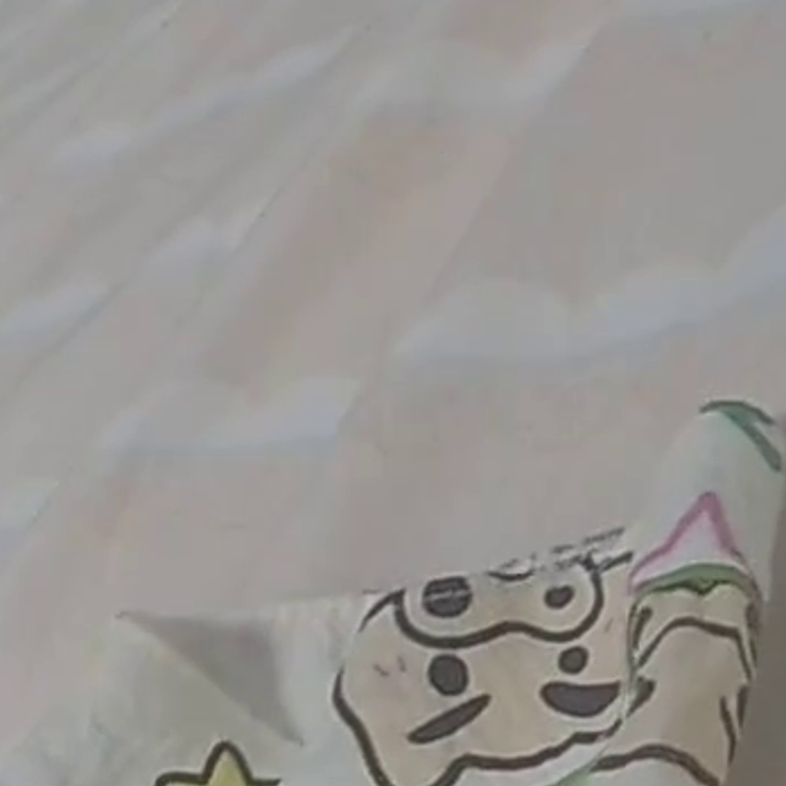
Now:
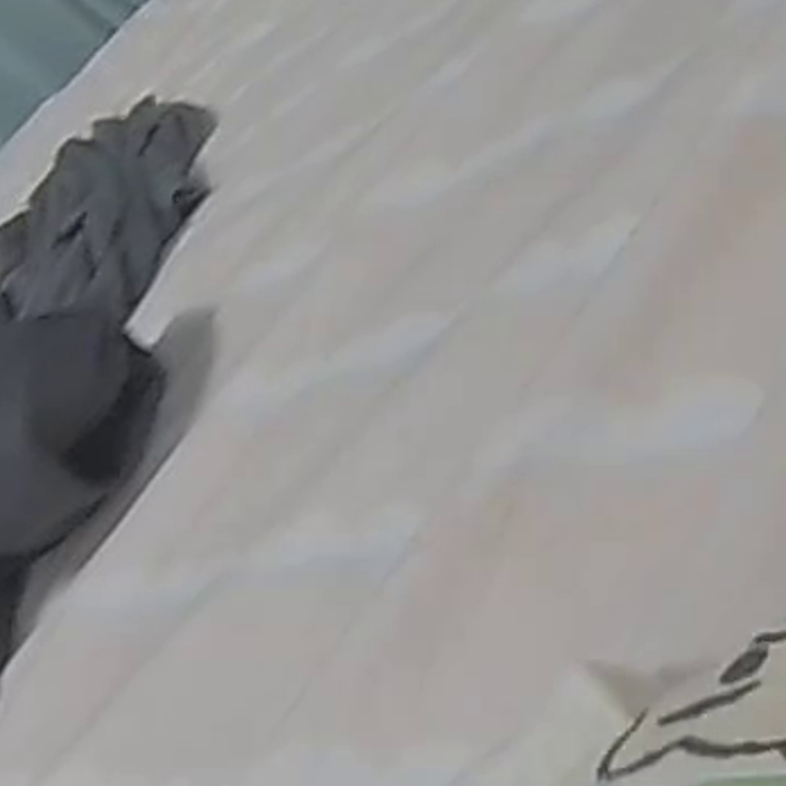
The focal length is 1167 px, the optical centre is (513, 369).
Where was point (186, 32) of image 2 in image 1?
out of view
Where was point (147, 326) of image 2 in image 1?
out of view
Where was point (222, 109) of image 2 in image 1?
out of view
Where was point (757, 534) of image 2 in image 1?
[330, 538]
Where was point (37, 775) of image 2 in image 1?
out of view
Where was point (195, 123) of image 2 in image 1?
out of view
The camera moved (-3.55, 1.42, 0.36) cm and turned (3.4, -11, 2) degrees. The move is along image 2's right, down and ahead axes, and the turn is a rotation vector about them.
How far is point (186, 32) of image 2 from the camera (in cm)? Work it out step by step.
Match in image 1: out of view, so can't triangulate
Estimated depth ≈ 98.1 cm
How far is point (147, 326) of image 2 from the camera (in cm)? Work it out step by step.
Match in image 1: out of view, so can't triangulate
Estimated depth ≈ 55.5 cm
